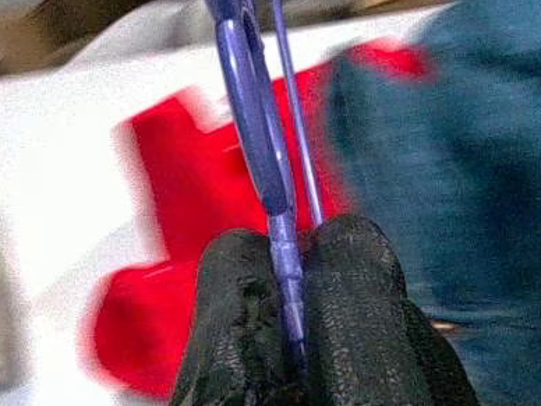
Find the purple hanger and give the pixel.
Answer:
(258,133)

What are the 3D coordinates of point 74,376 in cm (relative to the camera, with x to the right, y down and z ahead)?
(-8.3, 7.4, 23.8)

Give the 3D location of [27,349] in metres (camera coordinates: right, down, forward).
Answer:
(-0.108, 0.065, 0.248)

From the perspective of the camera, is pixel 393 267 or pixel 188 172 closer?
pixel 393 267

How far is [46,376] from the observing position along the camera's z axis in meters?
0.236

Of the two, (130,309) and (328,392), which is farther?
(130,309)

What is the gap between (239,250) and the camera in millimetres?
86

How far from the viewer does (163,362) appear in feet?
0.669

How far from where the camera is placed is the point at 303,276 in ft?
0.265

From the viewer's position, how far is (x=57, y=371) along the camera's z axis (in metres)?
0.238

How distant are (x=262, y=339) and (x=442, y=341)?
0.85 inches

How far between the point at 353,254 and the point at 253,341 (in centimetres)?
2.1

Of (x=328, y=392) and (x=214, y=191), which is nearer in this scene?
(x=328, y=392)

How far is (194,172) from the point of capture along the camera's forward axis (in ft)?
0.830

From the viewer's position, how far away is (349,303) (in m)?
0.068

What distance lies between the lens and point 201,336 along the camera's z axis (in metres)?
0.068

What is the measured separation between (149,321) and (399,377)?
166 mm

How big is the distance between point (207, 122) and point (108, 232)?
10.5cm
